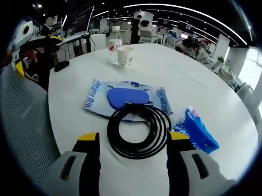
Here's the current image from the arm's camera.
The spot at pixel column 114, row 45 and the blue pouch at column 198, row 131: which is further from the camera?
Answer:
The spot at pixel column 114, row 45 is the farther one.
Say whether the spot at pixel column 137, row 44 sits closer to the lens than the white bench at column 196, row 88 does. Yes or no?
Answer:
No.
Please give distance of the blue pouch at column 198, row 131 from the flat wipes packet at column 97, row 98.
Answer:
About 10.0 inches, straight-line.
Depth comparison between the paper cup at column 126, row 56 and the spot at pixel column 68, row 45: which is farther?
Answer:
My answer is the spot at pixel column 68, row 45.
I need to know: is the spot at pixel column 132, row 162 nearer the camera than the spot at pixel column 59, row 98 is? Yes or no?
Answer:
Yes.
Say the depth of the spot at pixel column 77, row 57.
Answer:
17.5 inches from the camera.
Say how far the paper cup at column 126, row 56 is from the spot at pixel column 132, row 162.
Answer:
13.0 inches
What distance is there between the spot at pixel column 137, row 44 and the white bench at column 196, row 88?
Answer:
approx 26.9 inches
